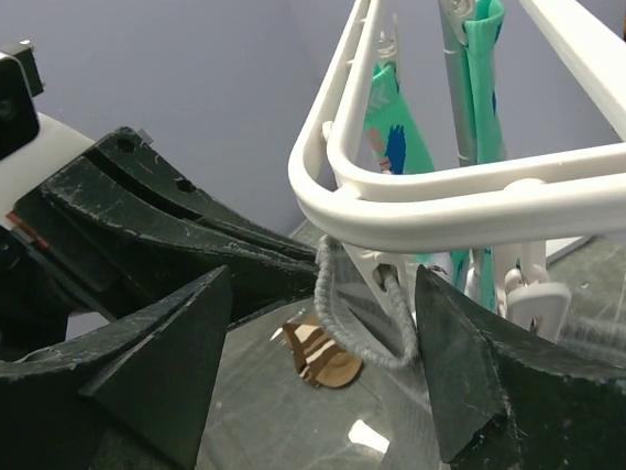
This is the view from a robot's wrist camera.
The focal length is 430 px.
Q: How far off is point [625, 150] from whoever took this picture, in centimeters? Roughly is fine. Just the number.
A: 9
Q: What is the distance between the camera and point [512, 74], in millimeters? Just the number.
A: 558
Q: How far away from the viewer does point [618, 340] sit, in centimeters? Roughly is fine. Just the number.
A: 50
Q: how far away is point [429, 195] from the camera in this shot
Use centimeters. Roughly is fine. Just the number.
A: 11
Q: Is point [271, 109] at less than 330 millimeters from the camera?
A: Nope.
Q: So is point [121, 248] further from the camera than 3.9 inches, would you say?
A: Yep.
